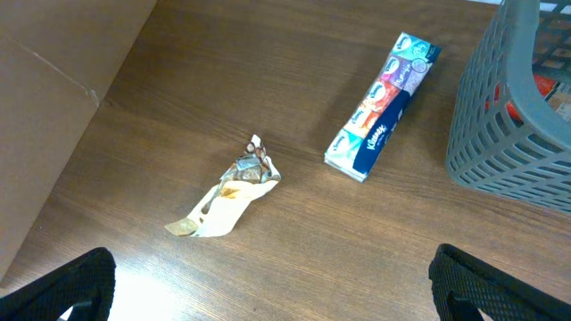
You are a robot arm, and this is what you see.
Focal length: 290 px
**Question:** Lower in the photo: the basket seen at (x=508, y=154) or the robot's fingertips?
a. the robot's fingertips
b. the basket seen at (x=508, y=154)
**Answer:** a.

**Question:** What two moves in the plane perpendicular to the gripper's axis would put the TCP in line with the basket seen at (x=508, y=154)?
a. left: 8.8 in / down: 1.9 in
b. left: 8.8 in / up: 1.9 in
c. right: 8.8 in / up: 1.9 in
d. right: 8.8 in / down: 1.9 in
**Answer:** d.

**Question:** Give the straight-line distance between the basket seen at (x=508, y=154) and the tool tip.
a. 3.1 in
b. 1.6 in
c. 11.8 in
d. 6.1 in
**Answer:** c.

